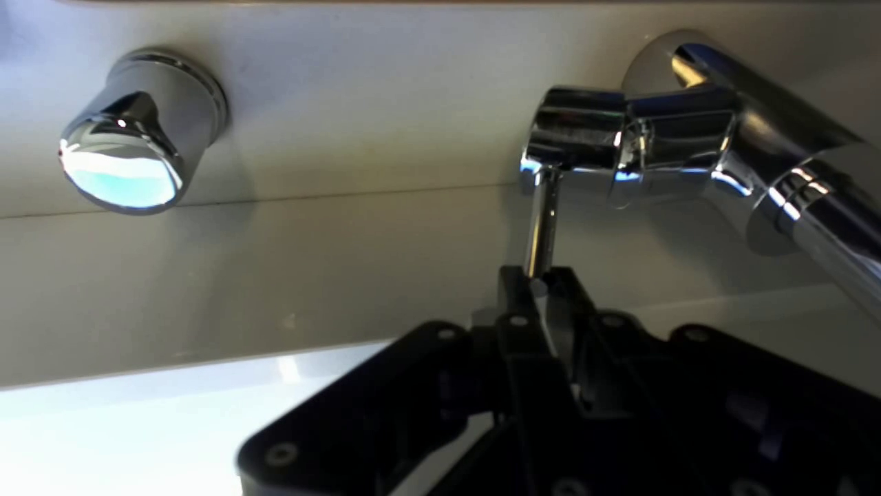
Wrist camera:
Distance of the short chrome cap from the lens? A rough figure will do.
Roughly 7 inches
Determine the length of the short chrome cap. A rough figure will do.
Roughly 3 inches
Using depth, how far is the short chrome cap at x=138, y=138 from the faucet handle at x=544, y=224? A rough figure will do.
Roughly 6 inches
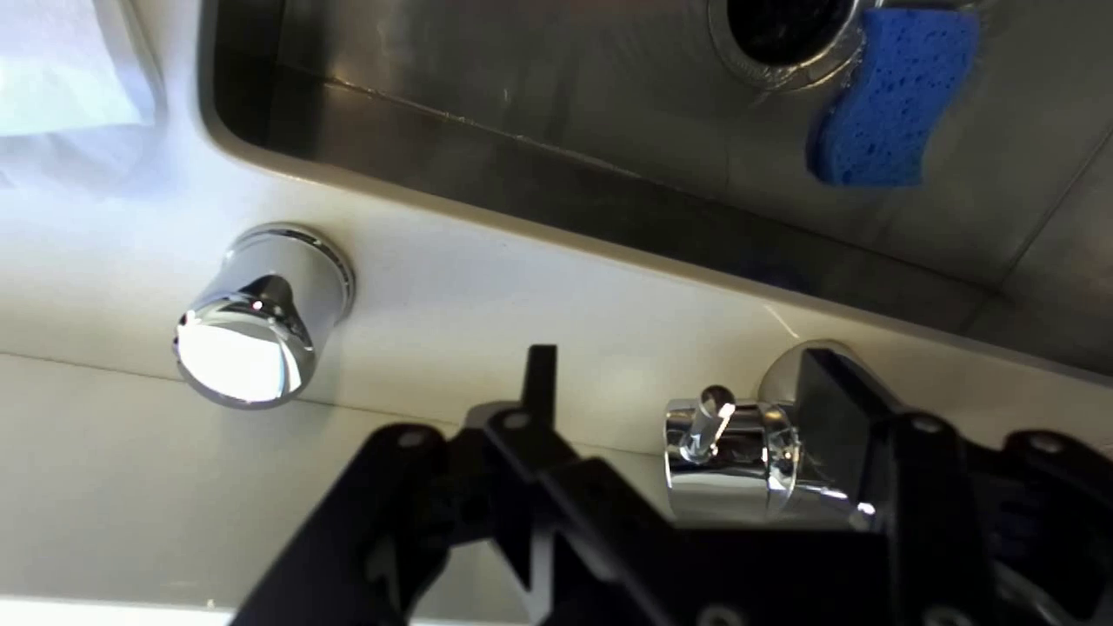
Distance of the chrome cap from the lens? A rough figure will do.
Roughly 8 inches
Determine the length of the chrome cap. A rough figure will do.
Roughly 3 inches
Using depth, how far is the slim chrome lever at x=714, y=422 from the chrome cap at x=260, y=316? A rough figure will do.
Roughly 6 inches
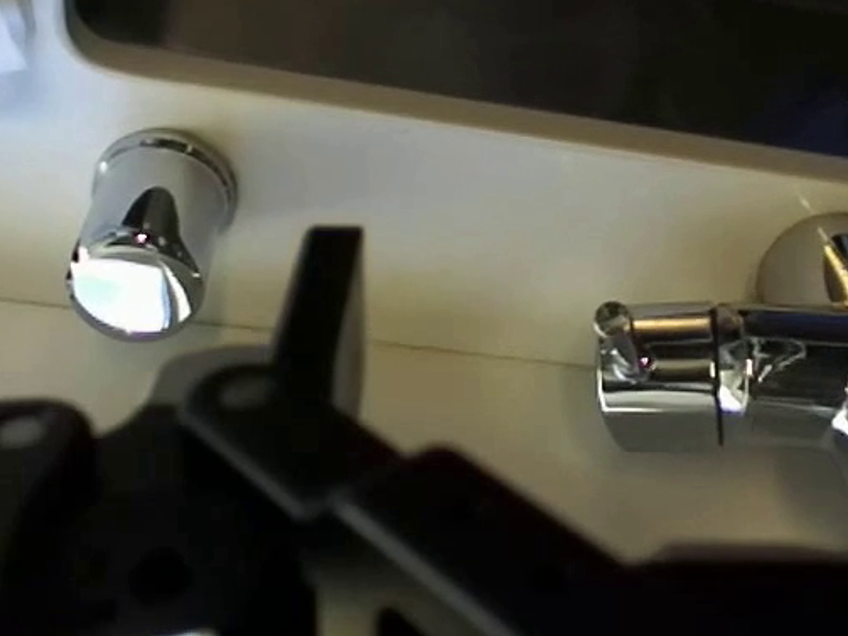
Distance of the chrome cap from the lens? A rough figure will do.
Roughly 14 inches
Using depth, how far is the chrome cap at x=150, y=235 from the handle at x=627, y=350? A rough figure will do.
Roughly 6 inches
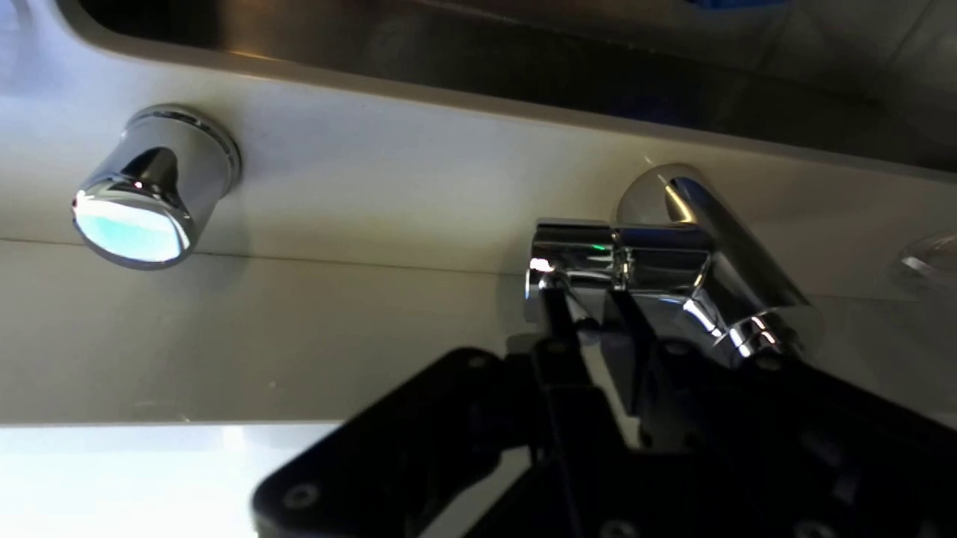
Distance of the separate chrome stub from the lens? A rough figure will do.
Roughly 8 inches
